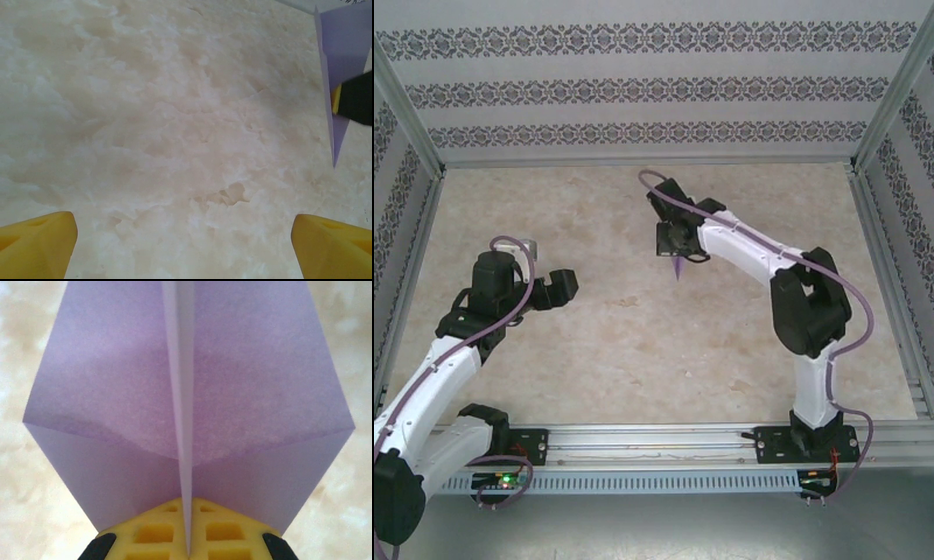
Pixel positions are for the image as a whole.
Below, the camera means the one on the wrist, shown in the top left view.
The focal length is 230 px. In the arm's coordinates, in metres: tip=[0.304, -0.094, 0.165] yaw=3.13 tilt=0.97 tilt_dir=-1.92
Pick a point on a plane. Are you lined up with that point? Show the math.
Plane: at (343, 52)
Where the gripper would land if lowered straight down: (115, 237)
Gap right in the image ≈ 0.210 m
Gap up in the image ≈ 0.199 m
Image right, in the arm's axes = (cos(yaw), sin(yaw)) = (cos(3.13), sin(3.13)) = (-1.000, 0.012)
Image up, in the arm's axes = (-sin(yaw), cos(yaw)) = (-0.012, -1.000)
Move = gap right × image right + gap up × image up = 0.210 × (-1.000, 0.012) + 0.199 × (-0.012, -1.000) = (-0.212, -0.196) m
New position = tip + move = (0.304, -0.094) + (-0.212, -0.196) = (0.092, -0.290) m
Length of the move = √((-0.212)² + (-0.196)²) = 0.289 m
Lined up (within 0.02 m)? 0.289 ≥ 0.02, so no
